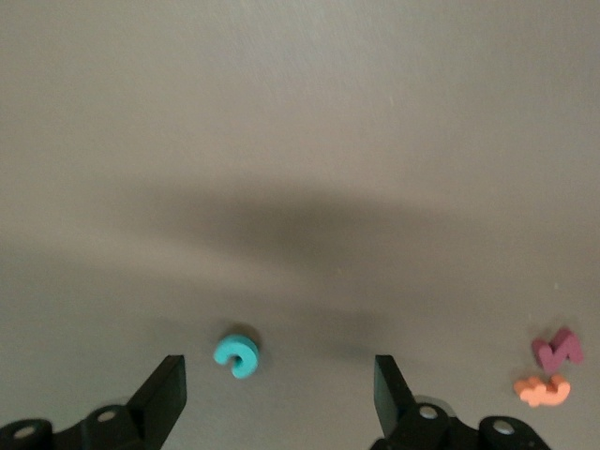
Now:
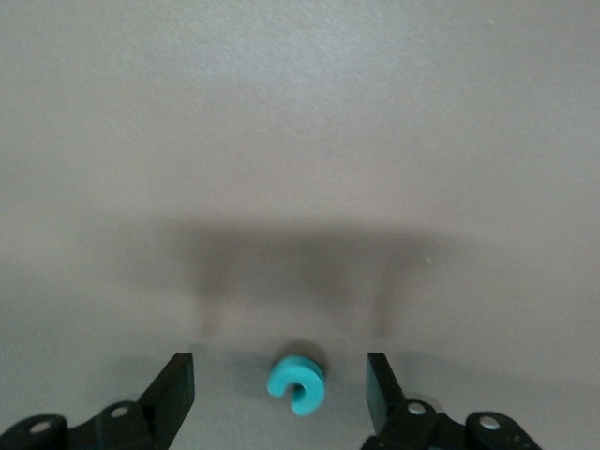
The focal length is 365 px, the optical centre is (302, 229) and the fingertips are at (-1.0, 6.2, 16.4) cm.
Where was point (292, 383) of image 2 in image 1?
[233, 355]
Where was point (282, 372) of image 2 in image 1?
[226, 346]
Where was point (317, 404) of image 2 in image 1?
[251, 370]
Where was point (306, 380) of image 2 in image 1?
[243, 353]
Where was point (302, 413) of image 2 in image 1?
[239, 377]
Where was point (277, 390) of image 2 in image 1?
[221, 359]
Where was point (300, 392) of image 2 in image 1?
[239, 361]
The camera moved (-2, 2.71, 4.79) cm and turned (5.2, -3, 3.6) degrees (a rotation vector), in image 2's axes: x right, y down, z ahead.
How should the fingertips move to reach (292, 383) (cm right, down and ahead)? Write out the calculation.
In image 1: (233, 355)
Lens distortion: small
With the camera's turn undone = (233, 355) rotated by (-5.2, 3, -3.6) degrees = (260, 396)
Parallax in x = 260 − 292 = -32 px
Pixels from centre = 260 − 302 = -42 px
Depth = (focal length × move right − pixels from centre × move ahead) / parallax = (365 × (-2) − (-42) × 4.79) / (-32) = (-730 − (-201.18)) / (-32) = -528.82 / (-32) = 16.5 cm
Right of the camera = (x − centre x) × depth / focal length = (292 − 302) × 16.5 / 365 = -0.5 cm
Down from the camera = (y − centre y) × depth / focal length = (383 − 229) × 16.5 / 365 = 7.0 cm
From the fingertips = (right, down, depth) − fingertips = (-0.5, 7.0, 16.5) − (-1.0, 6.2, 16.4) = (0.5, 0.8, 0.1) cm
Would the fingertips close on that exact spot? yes
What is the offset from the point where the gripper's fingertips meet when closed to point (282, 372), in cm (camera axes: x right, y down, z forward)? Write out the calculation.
In image 1: (226, 346)
Lens distortion: small
With the camera's turn undone = (226, 346) rotated by (-5.2, 3, -3.6) degrees = (252, 387)
Parallax in x = 252 − 282 = -30 px
Pixels from centre = 252 − 302 = -50 px
Depth = (focal length × move right − pixels from centre × move ahead) / parallax = (365 × (-2) − (-50) × 4.79) / (-30) = (-730 − (-239.5)) / (-30) = -490.5 / (-30) = 16.4 cm
Right of the camera = (x − centre x) × depth / focal length = (282 − 302) × 16.4 / 365 = -0.9 cm
Down from the camera = (y − centre y) × depth / focal length = (372 − 229) × 16.4 / 365 = 6.4 cm
From the fingertips = (right, down, depth) − fingertips = (-0.9, 6.4, 16.4) − (-1.0, 6.2, 16.4) = (0.1, 0.2, 0.0) cm
Would the fingertips close on that exact spot? yes
